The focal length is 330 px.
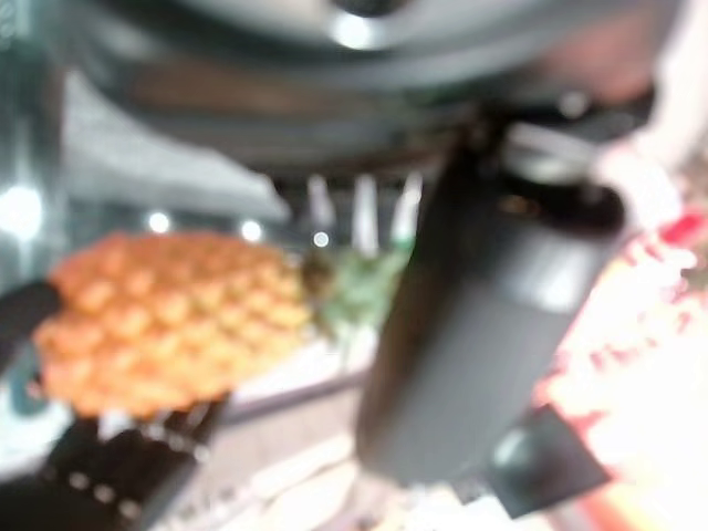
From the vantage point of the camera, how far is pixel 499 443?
6.9cm

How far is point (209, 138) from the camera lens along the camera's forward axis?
0.214 ft

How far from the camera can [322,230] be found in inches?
6.07

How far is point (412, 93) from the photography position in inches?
1.77

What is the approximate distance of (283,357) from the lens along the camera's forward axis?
6.06 inches

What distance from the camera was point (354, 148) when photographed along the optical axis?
0.06m

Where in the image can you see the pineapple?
[167,320]

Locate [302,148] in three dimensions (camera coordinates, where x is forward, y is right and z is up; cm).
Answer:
(6.2, -1.2, 2.4)

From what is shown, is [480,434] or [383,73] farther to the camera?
[480,434]

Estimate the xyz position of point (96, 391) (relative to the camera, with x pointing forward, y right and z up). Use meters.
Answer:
(0.123, -0.101, -0.041)

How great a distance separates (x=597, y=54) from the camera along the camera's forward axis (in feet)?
0.12

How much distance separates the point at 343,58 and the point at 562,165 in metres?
0.03

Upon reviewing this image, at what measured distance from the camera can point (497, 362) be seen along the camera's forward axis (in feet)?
0.18

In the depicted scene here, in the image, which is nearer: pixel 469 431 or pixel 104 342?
pixel 469 431

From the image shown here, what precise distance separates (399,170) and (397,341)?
0.04m

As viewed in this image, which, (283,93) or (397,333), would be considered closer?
(283,93)

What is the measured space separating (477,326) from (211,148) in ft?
0.21

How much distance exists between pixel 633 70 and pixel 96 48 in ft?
0.20
